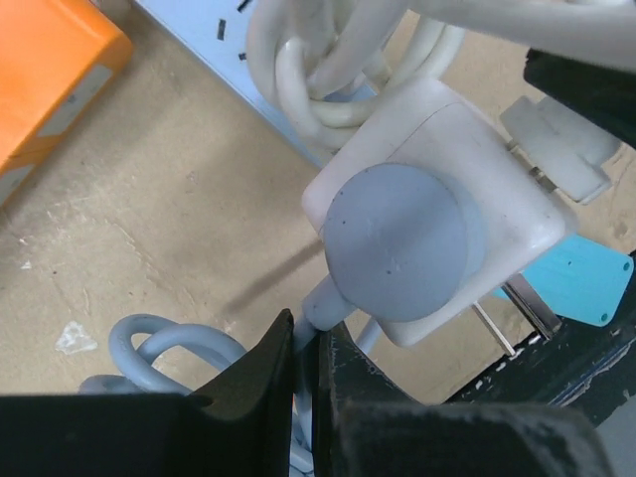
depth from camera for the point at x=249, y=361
98 millimetres
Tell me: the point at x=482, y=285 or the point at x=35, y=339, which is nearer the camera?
The point at x=482, y=285
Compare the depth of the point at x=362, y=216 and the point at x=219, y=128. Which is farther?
The point at x=219, y=128
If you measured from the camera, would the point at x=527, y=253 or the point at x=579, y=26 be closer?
The point at x=579, y=26
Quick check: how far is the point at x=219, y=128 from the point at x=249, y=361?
139 millimetres
